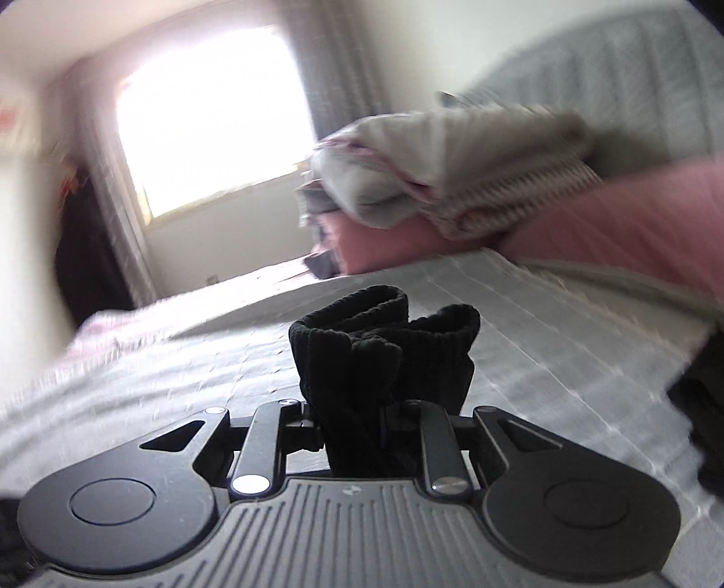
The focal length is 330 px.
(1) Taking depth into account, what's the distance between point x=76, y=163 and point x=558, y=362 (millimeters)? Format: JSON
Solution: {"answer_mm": 2879}
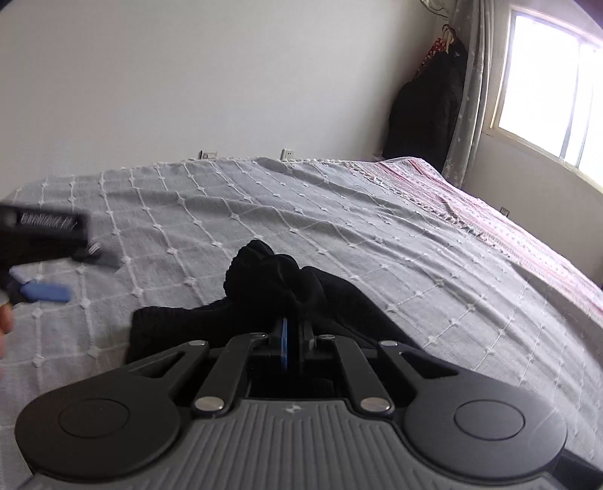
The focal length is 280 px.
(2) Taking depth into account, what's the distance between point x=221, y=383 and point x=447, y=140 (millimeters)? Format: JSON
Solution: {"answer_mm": 2197}
